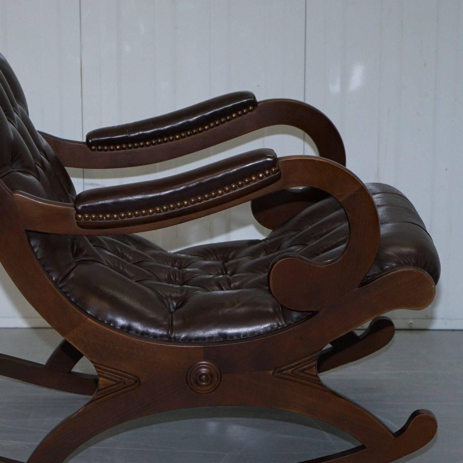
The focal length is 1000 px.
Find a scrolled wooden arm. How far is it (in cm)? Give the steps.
Pixel: (286, 269)
Endpoints: (18, 209), (378, 239)
Apparent span = √((378 - 18)² + (239 - 209)²) = 361 px
Physical span ≈ 59.3 cm
Depth = focal length × physical span / apparent span = 1000 × 59.3 / 361 = 164.3 cm
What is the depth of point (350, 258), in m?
1.648
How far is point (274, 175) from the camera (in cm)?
158.4
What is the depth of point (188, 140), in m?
2.109
